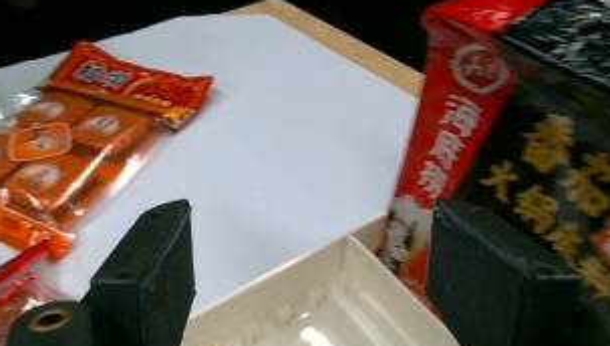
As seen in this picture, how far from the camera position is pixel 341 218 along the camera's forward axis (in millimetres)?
363

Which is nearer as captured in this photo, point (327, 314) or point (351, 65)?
point (327, 314)

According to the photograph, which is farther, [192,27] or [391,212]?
[192,27]

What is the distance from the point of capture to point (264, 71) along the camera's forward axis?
1.743 feet

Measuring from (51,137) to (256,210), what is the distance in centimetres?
20.5

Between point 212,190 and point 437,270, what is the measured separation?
30.2 cm

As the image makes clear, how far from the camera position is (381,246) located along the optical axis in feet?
0.97

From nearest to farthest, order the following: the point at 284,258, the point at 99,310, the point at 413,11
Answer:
the point at 99,310 < the point at 284,258 < the point at 413,11

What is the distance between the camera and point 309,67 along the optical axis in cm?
54.3

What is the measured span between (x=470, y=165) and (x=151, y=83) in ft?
1.23

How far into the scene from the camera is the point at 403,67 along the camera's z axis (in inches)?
23.05

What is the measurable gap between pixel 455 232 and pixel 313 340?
212 millimetres

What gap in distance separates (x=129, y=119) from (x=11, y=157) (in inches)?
4.27

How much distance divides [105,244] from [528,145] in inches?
11.53

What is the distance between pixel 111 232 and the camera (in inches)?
13.33

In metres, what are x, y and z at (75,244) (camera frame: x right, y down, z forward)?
(-0.180, 0.056, 0.328)

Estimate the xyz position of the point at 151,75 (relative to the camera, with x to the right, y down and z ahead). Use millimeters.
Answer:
(-175, -111, 495)

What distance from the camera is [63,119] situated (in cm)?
41.2

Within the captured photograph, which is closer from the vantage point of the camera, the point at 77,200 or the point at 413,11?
the point at 77,200

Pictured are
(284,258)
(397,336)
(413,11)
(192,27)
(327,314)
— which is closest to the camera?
(397,336)

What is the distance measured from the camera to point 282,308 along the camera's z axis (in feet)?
0.90

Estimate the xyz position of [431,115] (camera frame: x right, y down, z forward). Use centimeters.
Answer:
(6.7, -3.0, 24.1)

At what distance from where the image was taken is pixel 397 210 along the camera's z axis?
277 millimetres
